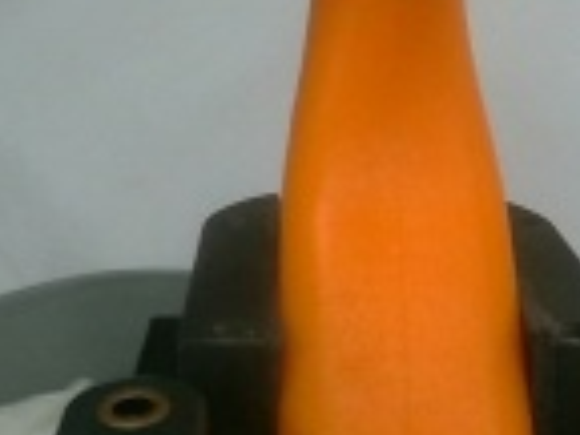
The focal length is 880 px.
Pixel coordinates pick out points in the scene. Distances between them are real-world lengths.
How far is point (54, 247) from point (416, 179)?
0.220 meters

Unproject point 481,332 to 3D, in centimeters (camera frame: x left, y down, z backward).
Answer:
(-1.8, 1.1, -8.0)

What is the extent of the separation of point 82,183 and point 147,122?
0.109 ft

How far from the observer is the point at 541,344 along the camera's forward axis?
0.077 meters

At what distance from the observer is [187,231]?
0.281 metres

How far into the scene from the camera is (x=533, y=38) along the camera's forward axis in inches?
12.08

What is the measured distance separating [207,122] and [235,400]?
0.794 ft

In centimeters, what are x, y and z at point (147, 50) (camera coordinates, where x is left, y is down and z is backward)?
(5.7, -6.6, -34.9)

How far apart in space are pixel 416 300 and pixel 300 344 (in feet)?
0.038

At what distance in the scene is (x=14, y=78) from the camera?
0.354 m

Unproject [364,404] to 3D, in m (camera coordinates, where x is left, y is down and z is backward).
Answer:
(-0.007, 0.016, -0.076)

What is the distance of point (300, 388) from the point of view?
7.9 cm

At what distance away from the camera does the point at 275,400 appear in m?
0.079

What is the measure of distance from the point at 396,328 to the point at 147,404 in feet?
0.077

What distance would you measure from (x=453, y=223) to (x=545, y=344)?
16 millimetres

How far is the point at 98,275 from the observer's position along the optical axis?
0.748 ft

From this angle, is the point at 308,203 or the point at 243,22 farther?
the point at 243,22

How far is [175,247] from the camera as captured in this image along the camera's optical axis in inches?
10.94

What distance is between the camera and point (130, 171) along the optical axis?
305 mm
